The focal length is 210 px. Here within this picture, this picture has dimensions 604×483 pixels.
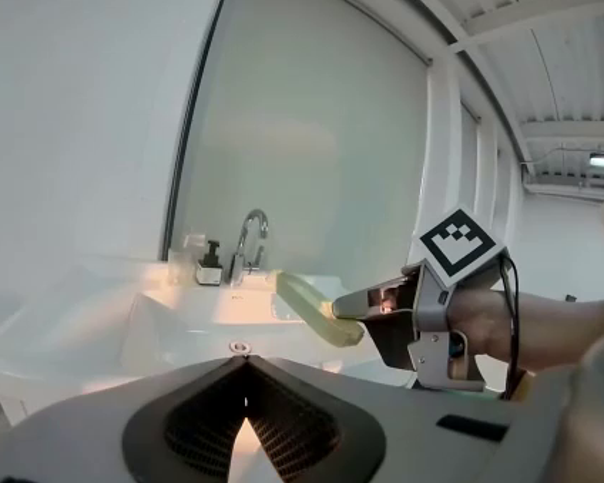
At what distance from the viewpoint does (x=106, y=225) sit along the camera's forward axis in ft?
1.56

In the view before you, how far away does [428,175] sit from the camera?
4.798ft

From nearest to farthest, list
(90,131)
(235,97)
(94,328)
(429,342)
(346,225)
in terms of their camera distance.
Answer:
(429,342), (94,328), (90,131), (235,97), (346,225)

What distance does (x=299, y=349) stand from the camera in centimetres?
66.2

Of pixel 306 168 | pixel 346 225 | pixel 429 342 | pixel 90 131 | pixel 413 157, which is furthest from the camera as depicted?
pixel 413 157

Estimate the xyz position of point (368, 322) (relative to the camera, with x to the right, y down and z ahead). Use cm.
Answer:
(8.3, 9.6, 25.6)

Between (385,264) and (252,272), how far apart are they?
3.000 feet

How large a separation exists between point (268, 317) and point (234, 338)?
0.14 meters

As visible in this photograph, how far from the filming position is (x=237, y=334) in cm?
61.2

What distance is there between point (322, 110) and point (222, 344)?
3.554 ft

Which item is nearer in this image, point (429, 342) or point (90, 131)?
point (429, 342)

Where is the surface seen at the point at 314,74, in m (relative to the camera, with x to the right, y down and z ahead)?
(0.101, -0.818, 0.936)

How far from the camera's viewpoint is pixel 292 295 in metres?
0.29

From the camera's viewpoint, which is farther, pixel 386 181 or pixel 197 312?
pixel 386 181

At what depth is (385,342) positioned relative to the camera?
247 mm

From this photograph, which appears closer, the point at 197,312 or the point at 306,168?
the point at 197,312

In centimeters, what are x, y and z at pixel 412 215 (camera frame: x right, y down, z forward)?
(75.0, -17.1, 145.3)

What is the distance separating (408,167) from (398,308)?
55.25 inches

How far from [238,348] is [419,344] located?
51.9 centimetres

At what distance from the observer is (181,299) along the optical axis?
0.53 m

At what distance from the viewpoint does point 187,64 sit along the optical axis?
1.725 ft

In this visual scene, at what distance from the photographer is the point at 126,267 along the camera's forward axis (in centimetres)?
50.6

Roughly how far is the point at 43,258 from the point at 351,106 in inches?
59.02
